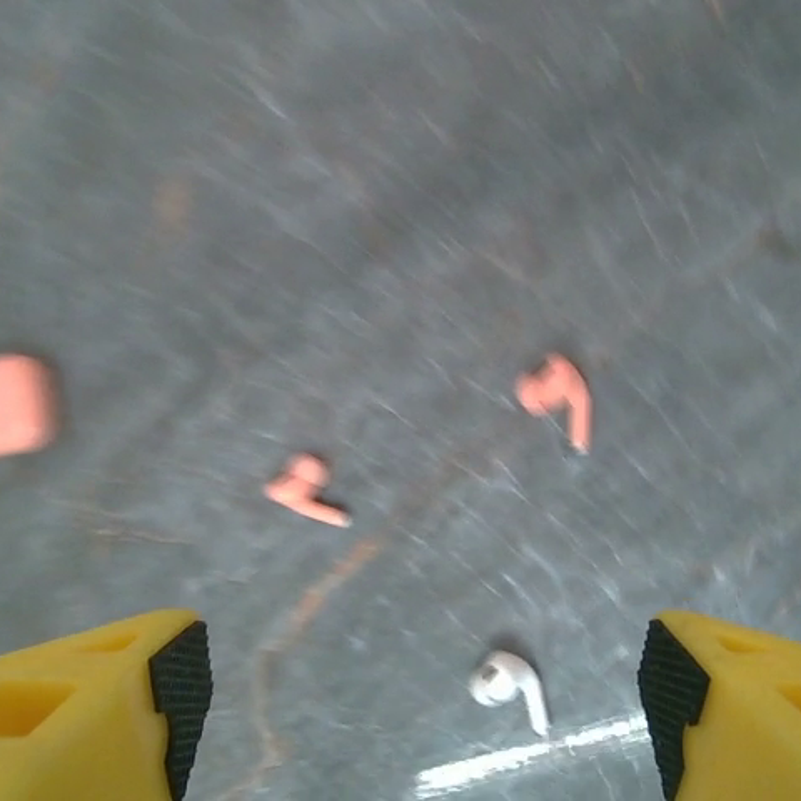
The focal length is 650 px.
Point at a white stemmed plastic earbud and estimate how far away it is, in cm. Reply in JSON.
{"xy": [503, 676], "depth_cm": 23.3}
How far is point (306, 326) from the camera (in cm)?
26.2
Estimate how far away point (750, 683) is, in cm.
6.9
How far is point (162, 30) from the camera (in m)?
0.281
